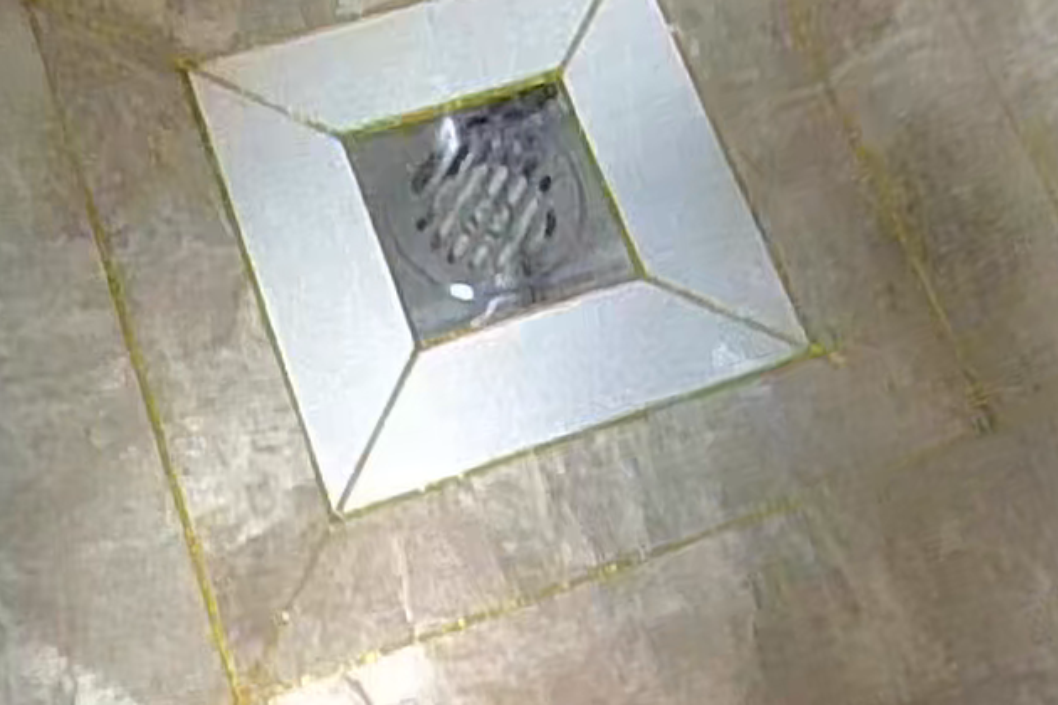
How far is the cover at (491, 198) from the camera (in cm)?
57.2
